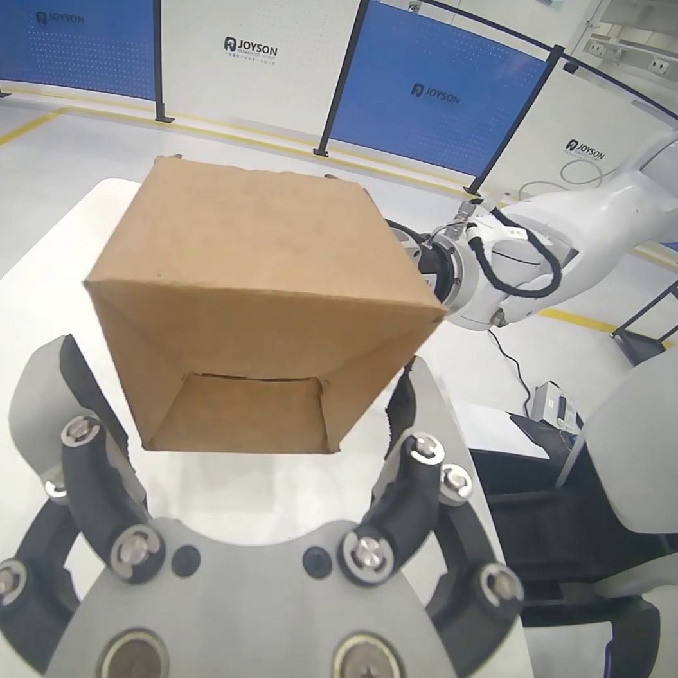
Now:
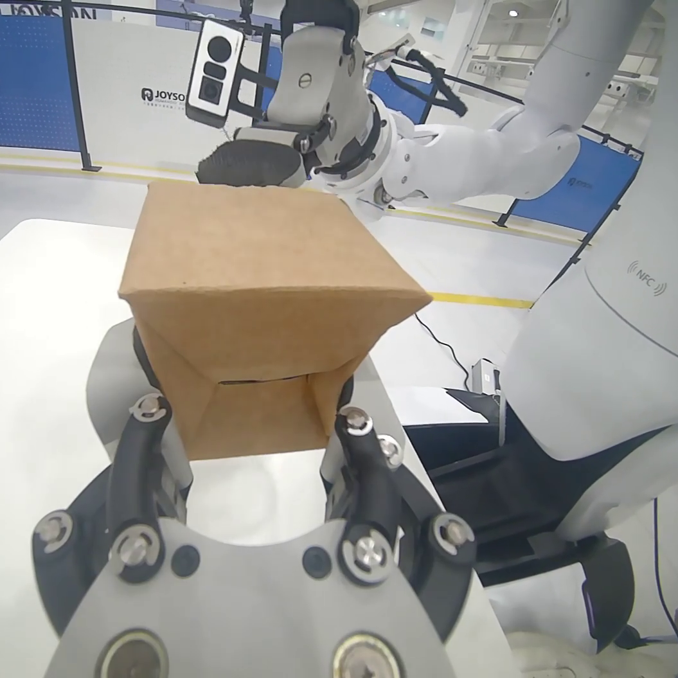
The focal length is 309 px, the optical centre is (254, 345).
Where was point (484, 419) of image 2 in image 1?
[546, 454]
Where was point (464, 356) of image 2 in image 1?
[529, 375]
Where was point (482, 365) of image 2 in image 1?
[548, 389]
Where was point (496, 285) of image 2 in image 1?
[580, 301]
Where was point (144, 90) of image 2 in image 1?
[227, 39]
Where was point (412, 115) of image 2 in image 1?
[520, 94]
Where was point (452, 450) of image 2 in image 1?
[498, 480]
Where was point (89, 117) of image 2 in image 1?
[168, 64]
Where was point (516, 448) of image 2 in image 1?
[575, 493]
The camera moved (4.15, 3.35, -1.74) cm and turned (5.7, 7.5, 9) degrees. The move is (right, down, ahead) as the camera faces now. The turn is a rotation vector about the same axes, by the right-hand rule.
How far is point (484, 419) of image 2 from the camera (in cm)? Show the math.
Match in image 1: (546, 454)
Lens distortion: too large to triangulate
Estimated depth ≈ 71.2 cm
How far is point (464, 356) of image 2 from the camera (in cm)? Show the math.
Match in image 1: (529, 375)
Lens distortion: too large to triangulate
Estimated depth ≈ 149.2 cm
